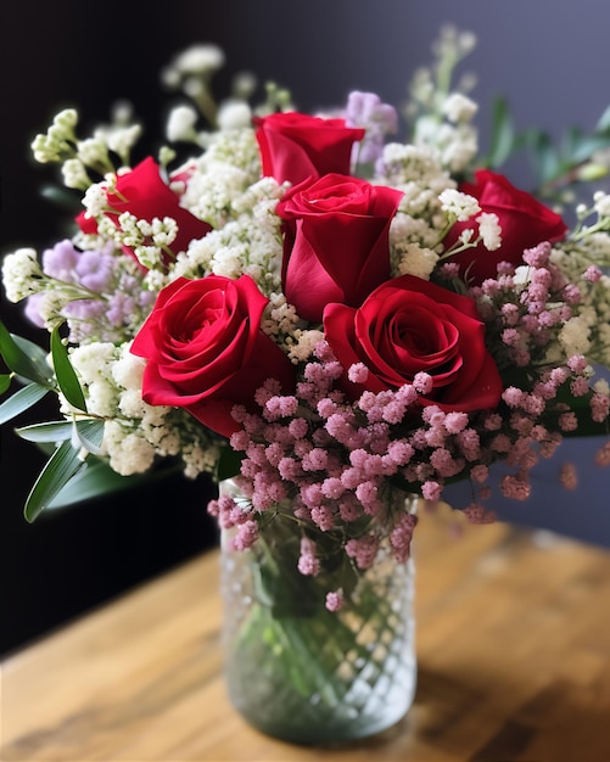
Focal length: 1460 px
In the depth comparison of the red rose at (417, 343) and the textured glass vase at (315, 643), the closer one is the red rose.
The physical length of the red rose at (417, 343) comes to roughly 84 mm.
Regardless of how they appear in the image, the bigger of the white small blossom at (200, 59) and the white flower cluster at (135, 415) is the white flower cluster.
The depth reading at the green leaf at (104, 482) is 765 mm.
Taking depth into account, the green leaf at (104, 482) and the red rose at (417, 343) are 201 mm apart.
